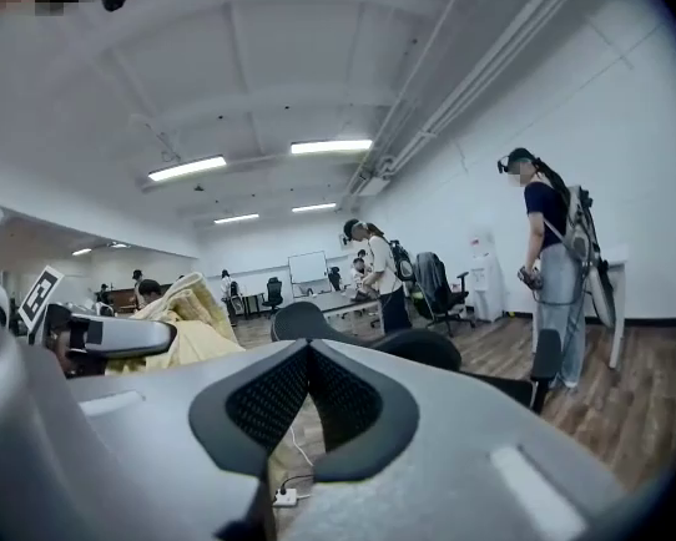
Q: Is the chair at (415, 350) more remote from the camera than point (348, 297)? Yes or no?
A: no
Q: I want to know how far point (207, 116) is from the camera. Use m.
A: Maybe 1.9 m.
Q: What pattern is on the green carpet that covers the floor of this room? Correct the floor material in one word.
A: Wood
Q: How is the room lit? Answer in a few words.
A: By bright ceiling strip lights
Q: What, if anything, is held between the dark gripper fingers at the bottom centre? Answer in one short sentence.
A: The gripper isn't holding anything.
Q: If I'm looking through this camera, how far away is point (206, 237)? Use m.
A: Looks like 4.8 m.
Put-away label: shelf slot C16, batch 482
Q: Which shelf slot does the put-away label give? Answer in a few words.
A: Shelf slot C16
